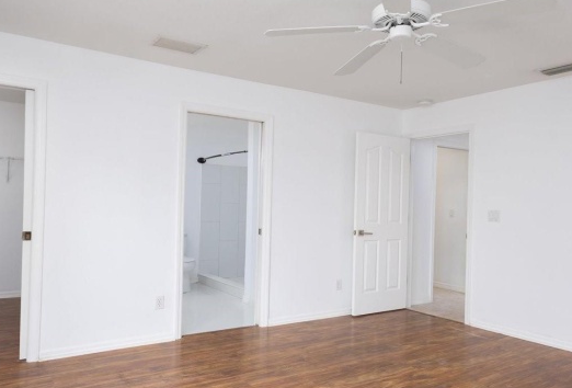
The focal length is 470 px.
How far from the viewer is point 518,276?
4.53 metres

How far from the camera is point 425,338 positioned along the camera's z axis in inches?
174

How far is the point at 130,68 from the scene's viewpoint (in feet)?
13.2

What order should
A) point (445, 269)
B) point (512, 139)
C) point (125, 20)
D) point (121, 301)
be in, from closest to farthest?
point (125, 20) < point (121, 301) < point (512, 139) < point (445, 269)

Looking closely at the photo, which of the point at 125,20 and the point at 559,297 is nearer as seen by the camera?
the point at 125,20

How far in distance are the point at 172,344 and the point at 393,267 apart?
2.73 metres

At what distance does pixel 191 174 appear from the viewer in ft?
23.1

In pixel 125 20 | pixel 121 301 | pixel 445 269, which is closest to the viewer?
pixel 125 20

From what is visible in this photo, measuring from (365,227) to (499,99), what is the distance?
1903mm

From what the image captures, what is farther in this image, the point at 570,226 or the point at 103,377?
the point at 570,226

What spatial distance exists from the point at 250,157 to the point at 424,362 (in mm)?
2957

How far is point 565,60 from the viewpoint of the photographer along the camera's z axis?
3768 millimetres

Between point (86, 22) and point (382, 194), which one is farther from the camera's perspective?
point (382, 194)

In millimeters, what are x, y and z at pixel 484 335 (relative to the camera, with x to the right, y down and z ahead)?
(1933, 1381, 4517)

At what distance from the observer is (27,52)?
3.59 meters

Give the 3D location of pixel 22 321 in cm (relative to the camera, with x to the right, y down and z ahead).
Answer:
(-200, 97, 356)

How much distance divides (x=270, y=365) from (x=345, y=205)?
2.24 metres

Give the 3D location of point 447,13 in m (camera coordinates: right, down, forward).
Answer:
(0.77, -0.85, 2.25)

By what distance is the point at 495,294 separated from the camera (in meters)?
4.72

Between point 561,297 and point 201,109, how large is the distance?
3682 mm

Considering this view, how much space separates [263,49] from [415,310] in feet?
11.8

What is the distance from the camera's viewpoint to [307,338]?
14.2 ft

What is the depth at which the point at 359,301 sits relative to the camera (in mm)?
5232
